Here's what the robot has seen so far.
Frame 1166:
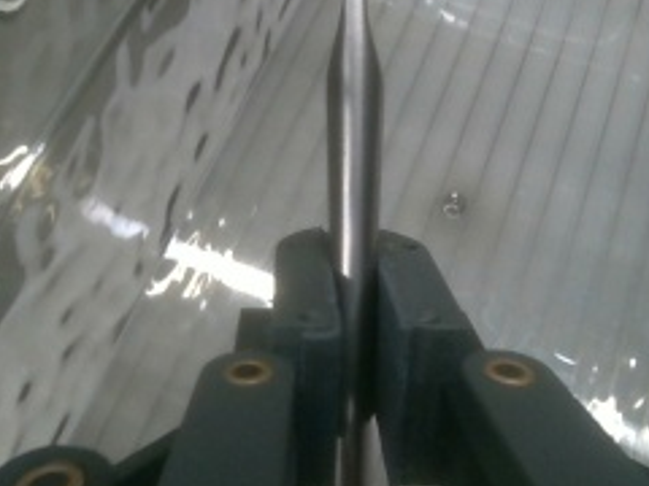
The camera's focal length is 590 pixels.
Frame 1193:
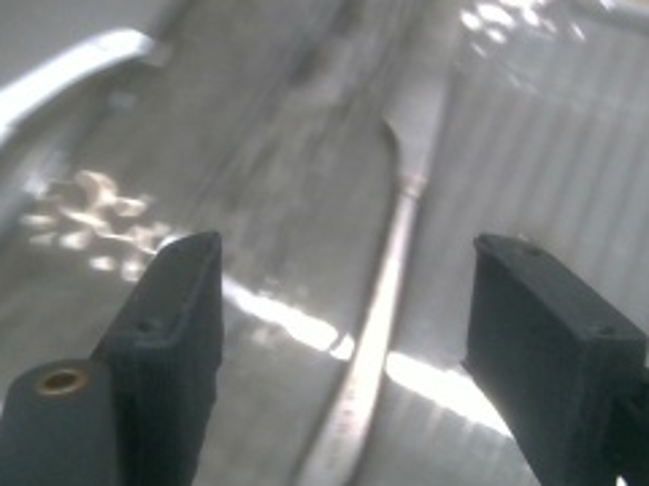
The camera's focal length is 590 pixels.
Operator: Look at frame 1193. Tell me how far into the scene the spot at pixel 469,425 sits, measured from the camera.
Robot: Somewhere near 0.185 m.
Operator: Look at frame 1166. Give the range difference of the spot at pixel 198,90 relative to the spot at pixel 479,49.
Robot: Estimated -0.047 m.
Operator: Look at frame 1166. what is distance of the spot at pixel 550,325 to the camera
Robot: About 0.168 m.
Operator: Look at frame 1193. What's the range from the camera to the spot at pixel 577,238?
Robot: Roughly 0.210 m.
